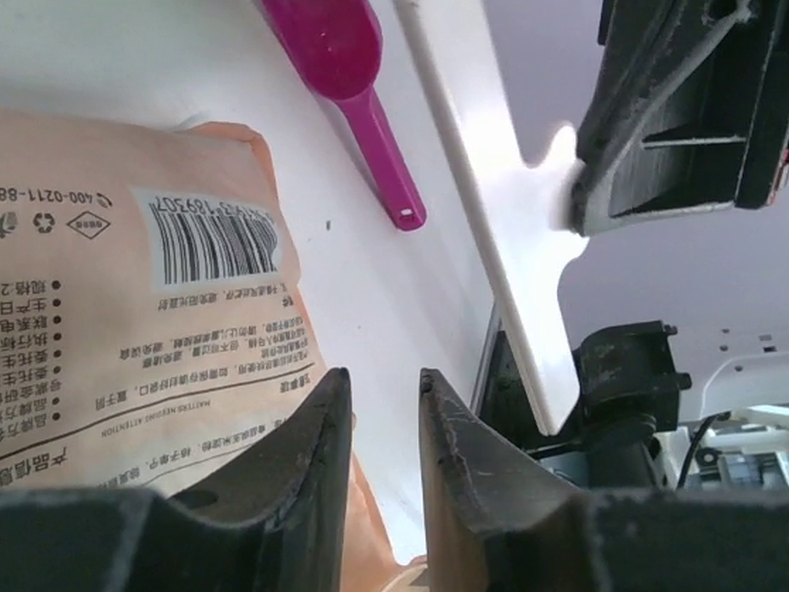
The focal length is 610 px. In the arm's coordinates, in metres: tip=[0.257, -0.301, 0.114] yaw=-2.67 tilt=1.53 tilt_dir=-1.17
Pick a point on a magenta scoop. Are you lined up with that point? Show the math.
Magenta scoop: at (314, 2)
Spot straight below the gripper: (162, 446)
Offset right in the image ≈ 0.030 m
Offset up in the image ≈ 0.291 m
Image right, in the arm's axes = (cos(yaw), sin(yaw)) = (cos(-2.67), sin(-2.67)) = (-0.891, -0.454)
Image up, in the arm's axes = (-sin(yaw), cos(yaw)) = (0.454, -0.891)
Move = offset right · image right + offset up · image up = 0.030 · (-0.891, -0.454) + 0.291 · (0.454, -0.891) = (0.105, -0.273) m
New position = tip + move = (0.257, -0.301) + (0.105, -0.273) = (0.362, -0.574) m
Distance to move = √(0.105² + (-0.273)²) = 0.292 m
Lined up (within 0.02 m)? 0.292 ≥ 0.02, so no
